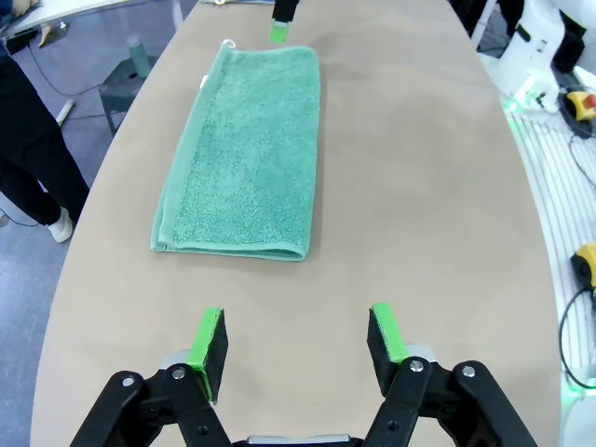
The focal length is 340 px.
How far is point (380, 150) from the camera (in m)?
0.416
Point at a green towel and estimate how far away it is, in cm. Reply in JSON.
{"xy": [237, 197], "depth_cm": 37.7}
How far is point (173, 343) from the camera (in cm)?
30.3
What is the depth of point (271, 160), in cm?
40.1
